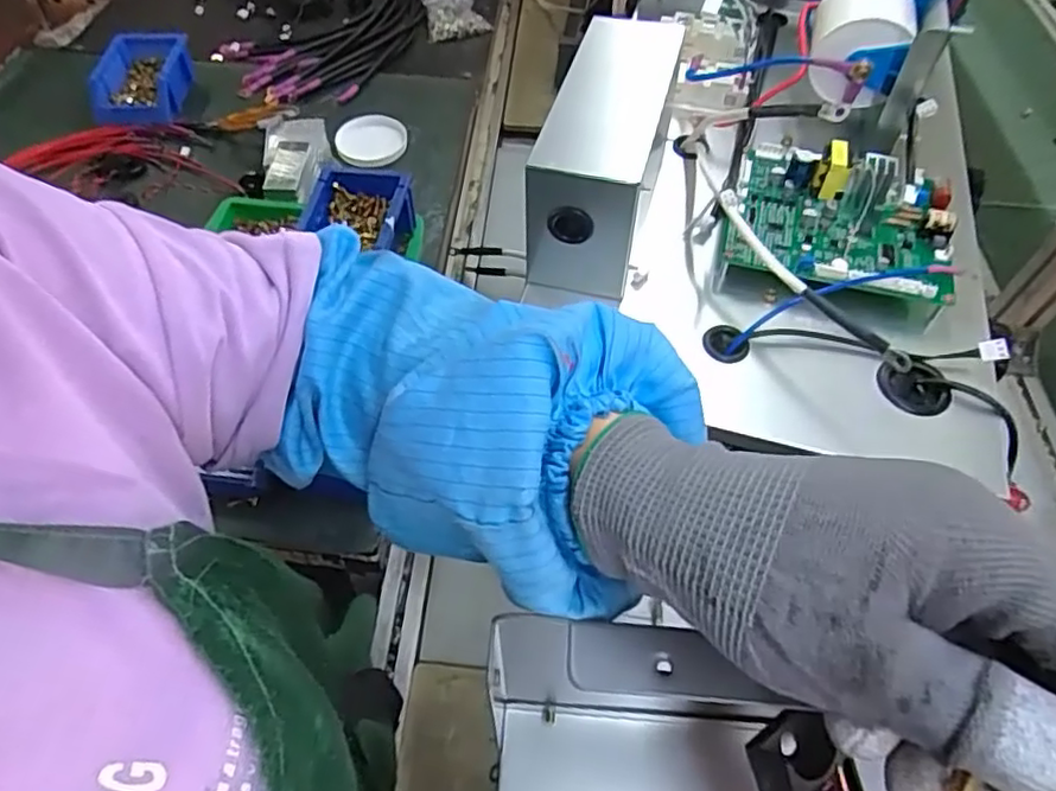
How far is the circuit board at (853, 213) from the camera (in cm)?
50.5
